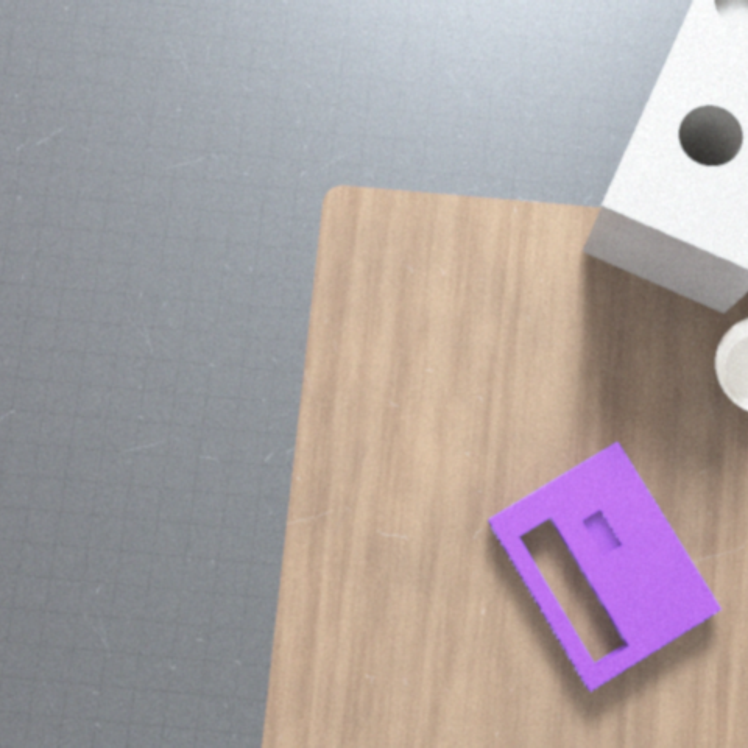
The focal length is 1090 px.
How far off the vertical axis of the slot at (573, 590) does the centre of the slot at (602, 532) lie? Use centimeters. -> 3.3 centimetres
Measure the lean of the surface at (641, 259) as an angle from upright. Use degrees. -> 0°
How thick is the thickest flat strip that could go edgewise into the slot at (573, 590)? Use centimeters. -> 2.0 centimetres
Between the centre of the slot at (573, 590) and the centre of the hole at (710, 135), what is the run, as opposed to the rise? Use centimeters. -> 22.6 centimetres
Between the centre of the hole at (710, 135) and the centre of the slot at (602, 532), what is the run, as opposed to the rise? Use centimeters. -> 19.4 centimetres
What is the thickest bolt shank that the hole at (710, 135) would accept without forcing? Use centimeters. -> 3.2 centimetres
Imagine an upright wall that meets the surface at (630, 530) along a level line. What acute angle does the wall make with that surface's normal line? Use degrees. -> 0°
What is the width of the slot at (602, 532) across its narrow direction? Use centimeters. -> 1.1 centimetres
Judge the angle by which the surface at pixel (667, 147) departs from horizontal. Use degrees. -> 0°
